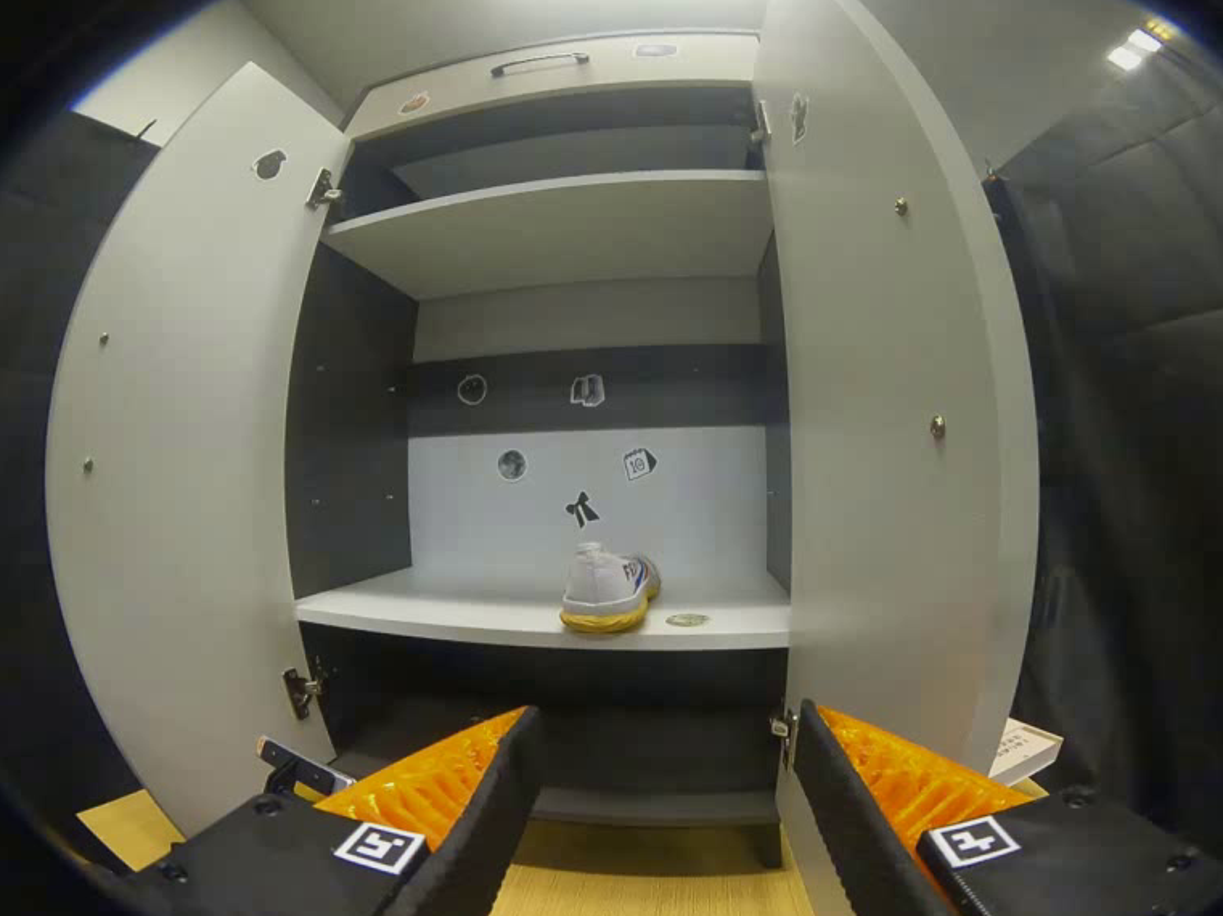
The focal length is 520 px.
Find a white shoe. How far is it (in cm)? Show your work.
Position in the image: (609, 580)
Edges: (568, 581), (648, 605)
Size in the image = √((648 − 568)² + (605 − 581)²) = 84 px
True size ≈ 6.6 cm
Distance = focal length × true size / size in the image = 520 × 6.6 / 84 = 40.9 cm
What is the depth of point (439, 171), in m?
0.51
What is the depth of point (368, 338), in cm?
53.5
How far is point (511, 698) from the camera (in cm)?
62.0
